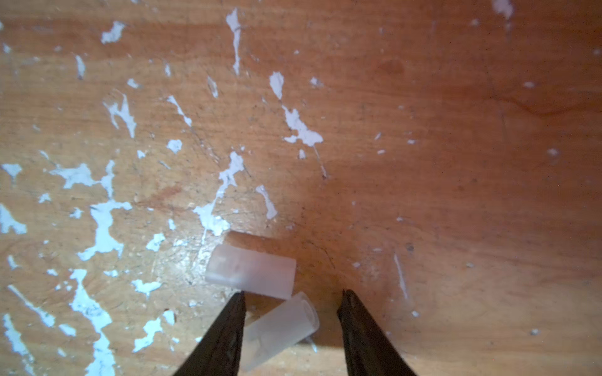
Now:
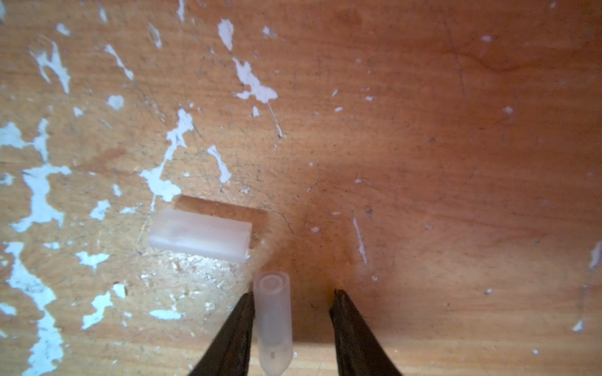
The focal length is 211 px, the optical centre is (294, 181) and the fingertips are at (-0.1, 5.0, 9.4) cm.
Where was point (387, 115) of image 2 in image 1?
[429, 157]
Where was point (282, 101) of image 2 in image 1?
[327, 144]
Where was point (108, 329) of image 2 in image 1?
[156, 353]
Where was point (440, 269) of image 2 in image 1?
[483, 307]
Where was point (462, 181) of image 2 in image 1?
[505, 220]
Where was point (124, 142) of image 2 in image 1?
[181, 181]
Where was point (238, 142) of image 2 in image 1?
[285, 181]
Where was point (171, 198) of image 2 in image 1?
[220, 232]
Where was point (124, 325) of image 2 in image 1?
[172, 350]
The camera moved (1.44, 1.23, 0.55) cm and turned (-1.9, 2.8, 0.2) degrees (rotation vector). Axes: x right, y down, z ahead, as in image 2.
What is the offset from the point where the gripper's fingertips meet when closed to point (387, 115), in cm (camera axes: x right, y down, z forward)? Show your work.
Same point in image 1: (429, 157)
Lens distortion: small
With the camera's turn undone = (429, 157) rotated by (1.9, -2.8, -0.2) degrees = (415, 150)
Parallax in y = 150 - 115 = 35 px
Pixels from centre = 150 - 181 = -31 px
Depth = (focal length * move down - pixels from centre * move ahead) / parallax = (211 * 1.23 - (-31) * 0.55) / 35 = (259.53 - (-17.05)) / 35 = 276.58 / 35 = 7.9 cm
Right of the camera: about 3.5 cm
Down from the camera: about -2.3 cm
Offset = (right, down, depth) - fingertips = (3.5, -2.3, 7.9) - (-0.1, 5.0, 9.4) = (3.6, -7.3, -1.5) cm
Between the fingers? no
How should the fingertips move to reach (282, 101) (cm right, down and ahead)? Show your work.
Same point in image 1: (327, 144)
Lens distortion: small
With the camera's turn undone = (327, 144) rotated by (1.9, -2.8, -0.2) degrees = (317, 137)
Parallax in y = 137 - 101 = 36 px
Pixels from centre = 137 - 181 = -44 px
Depth = (focal length * move down - pixels from centre * move ahead) / parallax = (211 * 1.23 - (-44) * 0.55) / 36 = (259.53 - (-24.2)) / 36 = 283.73 / 36 = 7.9 cm
Right of the camera: about -0.4 cm
Down from the camera: about -2.8 cm
Offset = (right, down, depth) - fingertips = (-0.4, -2.8, 7.9) - (-0.1, 5.0, 9.4) = (-0.3, -7.8, -1.5) cm
Between the fingers? no
